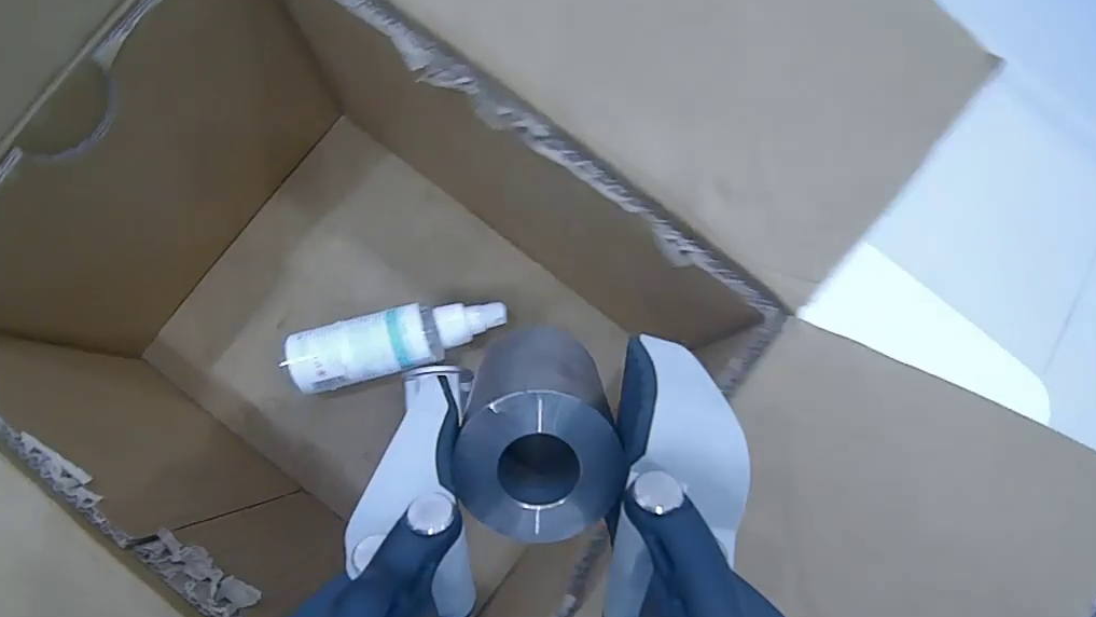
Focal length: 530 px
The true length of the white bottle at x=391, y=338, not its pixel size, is 13.6 cm.
